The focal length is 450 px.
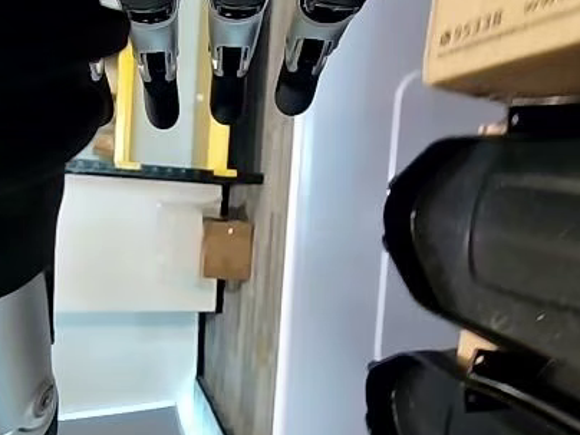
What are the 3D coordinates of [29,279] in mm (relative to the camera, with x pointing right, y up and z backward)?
(-41, -10, -67)

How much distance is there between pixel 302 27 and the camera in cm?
13.2

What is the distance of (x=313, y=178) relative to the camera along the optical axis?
0.397 meters

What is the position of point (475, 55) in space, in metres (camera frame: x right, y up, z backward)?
(0.106, 0.096, -0.287)

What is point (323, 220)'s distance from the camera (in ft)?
1.332

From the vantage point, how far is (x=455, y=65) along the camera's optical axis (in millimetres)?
300

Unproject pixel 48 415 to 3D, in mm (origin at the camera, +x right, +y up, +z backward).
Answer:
(-48, -40, -85)

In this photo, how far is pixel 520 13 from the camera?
0.863 feet

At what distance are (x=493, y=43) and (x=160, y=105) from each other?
20.3 centimetres

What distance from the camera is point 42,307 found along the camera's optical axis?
74 mm

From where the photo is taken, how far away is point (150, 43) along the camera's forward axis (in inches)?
5.30

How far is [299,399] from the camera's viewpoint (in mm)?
411

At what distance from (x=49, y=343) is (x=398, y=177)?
1.057 ft

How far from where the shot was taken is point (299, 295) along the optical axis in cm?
40.5
